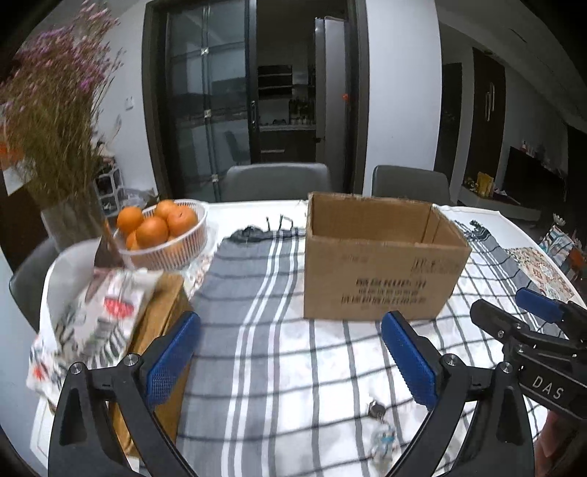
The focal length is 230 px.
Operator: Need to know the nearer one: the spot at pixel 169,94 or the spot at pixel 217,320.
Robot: the spot at pixel 217,320
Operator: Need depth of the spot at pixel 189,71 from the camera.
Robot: 109.6 centimetres
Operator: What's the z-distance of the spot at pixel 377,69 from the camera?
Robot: 103.0 centimetres
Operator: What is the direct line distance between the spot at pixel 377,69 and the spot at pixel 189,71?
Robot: 128.1 centimetres
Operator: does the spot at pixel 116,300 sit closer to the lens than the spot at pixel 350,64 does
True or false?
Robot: true
